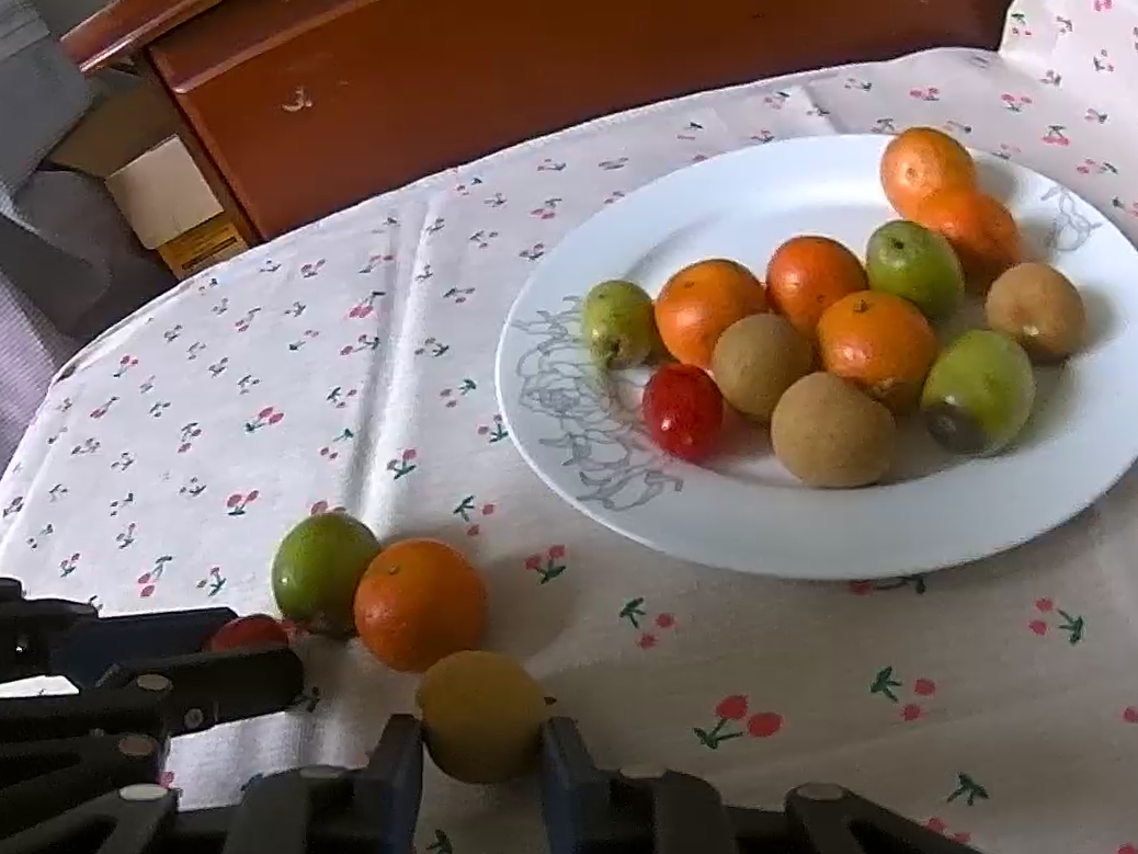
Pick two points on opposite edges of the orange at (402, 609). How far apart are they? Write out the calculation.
Actual size: about 3.2 cm
Edge pixels: (356, 630), (479, 576)
Size in the image = sqrt((479 - 356)^2 + (630 - 576)^2) = 134 px
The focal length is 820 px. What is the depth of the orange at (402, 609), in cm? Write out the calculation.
Distance from the camera = focal length * actual size / size in the image = 820 * 3.2 / 134 = 19.6 cm
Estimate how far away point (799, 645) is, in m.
0.166
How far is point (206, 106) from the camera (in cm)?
36.7
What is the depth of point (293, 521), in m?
0.264
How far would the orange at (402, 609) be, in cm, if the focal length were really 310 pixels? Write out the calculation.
Distance from the camera = focal length * actual size / size in the image = 310 * 3.2 / 134 = 7.4 cm
